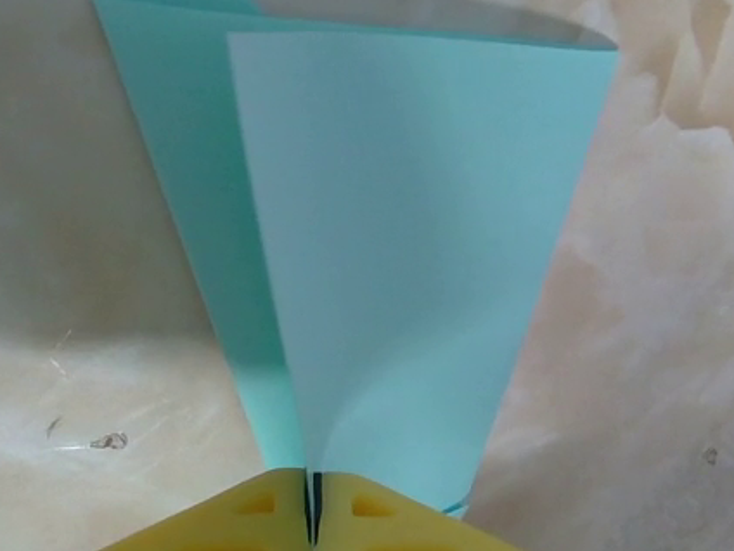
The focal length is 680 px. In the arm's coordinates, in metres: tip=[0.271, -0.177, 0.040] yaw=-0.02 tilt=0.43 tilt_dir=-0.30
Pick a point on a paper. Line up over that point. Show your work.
Paper: pixel (411, 167)
Spot straight below the gripper: (249, 382)
Gap right in the picture ≈ 0.027 m
Gap up in the picture ≈ 0.035 m
Picture right, in the arm's axes = (cos(yaw), sin(yaw)) = (cos(-0.02), sin(-0.02)) = (1.000, -0.020)
Picture up, in the arm's axes = (-sin(yaw), cos(yaw)) = (0.020, 1.000)
Move = gap right * picture right + gap up * picture up = 0.027 * (1.000, -0.020) + 0.035 * (0.020, 1.000) = (0.028, 0.034) m
Target = tip + move = (0.271, -0.177) + (0.028, 0.034) = (0.299, -0.143) m
Length of the move = sqrt(0.028^2 + 0.034^2) = 0.044 m
Lined up already (within 0.02 m)? 0.044 >= 0.02, so no
